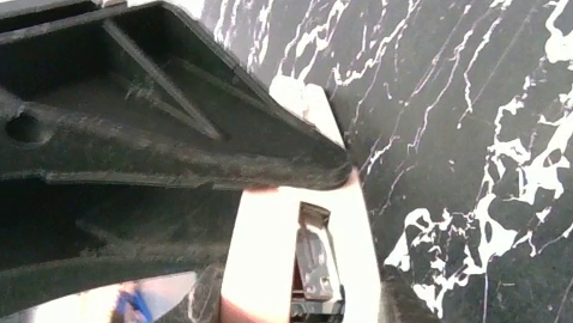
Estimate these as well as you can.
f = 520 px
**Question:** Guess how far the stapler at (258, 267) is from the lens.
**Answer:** Approximately 12.3 cm

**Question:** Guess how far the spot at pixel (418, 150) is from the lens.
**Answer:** Approximately 27.3 cm

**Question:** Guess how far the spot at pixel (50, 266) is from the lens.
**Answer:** Approximately 14.9 cm

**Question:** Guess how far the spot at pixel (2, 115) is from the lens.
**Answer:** Approximately 12.0 cm

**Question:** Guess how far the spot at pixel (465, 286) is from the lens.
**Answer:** Approximately 22.7 cm

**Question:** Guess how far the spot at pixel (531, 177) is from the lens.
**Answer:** Approximately 20.4 cm

